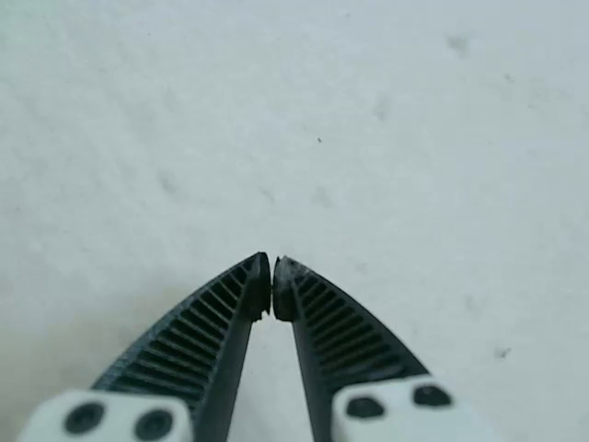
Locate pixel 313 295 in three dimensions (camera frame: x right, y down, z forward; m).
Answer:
(0.007, 0.022, 0.115)

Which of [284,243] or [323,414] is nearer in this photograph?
[323,414]

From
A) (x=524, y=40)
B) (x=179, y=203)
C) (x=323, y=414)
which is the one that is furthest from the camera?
(x=524, y=40)

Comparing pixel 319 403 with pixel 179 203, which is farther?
pixel 179 203

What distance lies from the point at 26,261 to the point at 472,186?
0.658 ft

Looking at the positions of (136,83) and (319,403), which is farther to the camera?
(136,83)

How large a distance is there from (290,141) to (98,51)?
9.7cm

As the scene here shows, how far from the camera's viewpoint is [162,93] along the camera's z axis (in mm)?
191

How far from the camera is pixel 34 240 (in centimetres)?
16.4

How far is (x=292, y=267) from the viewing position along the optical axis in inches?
5.03

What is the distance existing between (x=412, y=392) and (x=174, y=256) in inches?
4.50

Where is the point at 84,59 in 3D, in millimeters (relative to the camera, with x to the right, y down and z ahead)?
(-93, -70, 190)

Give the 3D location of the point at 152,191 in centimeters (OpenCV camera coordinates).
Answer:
(-5.8, -0.9, 17.6)

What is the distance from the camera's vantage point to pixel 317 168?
0.19m

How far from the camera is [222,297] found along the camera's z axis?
0.380 feet

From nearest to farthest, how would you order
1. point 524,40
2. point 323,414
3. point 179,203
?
point 323,414 → point 179,203 → point 524,40

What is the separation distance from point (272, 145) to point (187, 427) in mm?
137

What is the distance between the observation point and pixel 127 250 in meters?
0.17

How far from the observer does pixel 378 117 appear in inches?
8.18

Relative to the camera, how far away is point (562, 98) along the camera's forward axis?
0.24 m

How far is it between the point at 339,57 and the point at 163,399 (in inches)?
7.21

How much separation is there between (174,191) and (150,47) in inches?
2.87

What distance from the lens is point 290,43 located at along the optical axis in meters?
0.21
